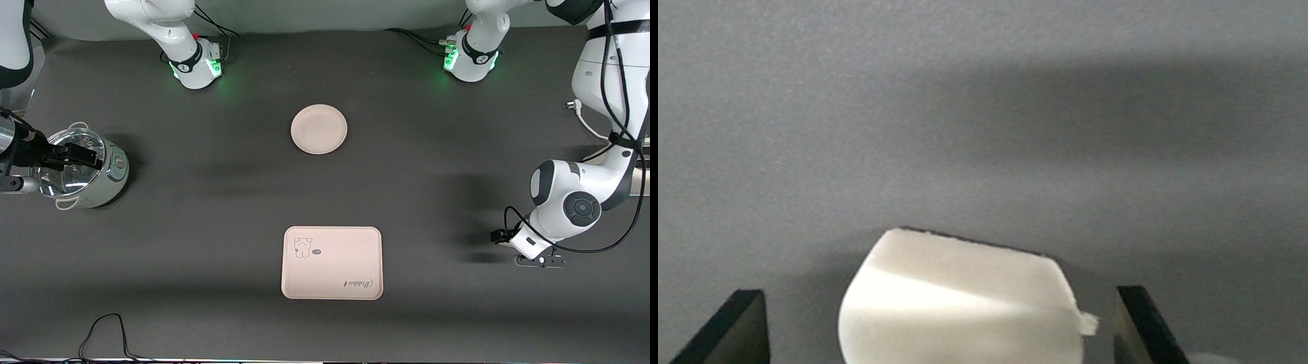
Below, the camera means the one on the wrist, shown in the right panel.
how much do we shift the wrist sideways to center the fingers on the white half-moon bun @ <959, 333>
Answer in centimetres.
right by 0.5
Depth estimate for the white half-moon bun @ <959, 333>, please. Answer in centimetres. Just the number.
15.4
